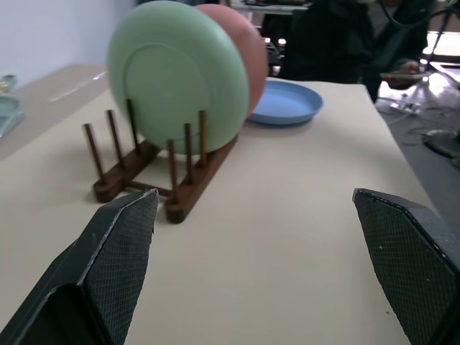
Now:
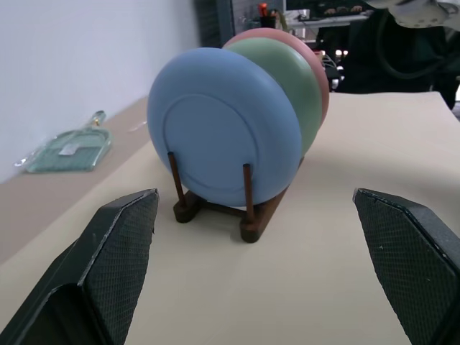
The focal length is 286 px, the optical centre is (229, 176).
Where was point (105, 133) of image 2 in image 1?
[15, 101]
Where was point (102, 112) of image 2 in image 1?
[12, 77]
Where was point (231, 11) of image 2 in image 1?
out of view
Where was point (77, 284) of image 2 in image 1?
on the gripper
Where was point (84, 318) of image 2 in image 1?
on the gripper
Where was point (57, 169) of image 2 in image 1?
out of view
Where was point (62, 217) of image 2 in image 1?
out of view
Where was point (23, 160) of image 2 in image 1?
out of view
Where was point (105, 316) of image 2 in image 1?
on the gripper
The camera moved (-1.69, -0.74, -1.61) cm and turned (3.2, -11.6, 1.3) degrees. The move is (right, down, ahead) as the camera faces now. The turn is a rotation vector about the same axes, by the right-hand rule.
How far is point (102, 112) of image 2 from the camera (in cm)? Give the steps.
Match in image 1: (12, 77)
Lens distortion: small
Without the rotation = (12, 77) rotated by (-3.2, 11.6, -1.3) degrees = (93, 109)
Shift in x = 93 − 102 = -9 px, too small to triangulate
Estimated depth ≈ 66.3 cm
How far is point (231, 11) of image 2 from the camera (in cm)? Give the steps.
Match in image 1: out of view, so can't triangulate
Estimated depth ≈ 105.3 cm
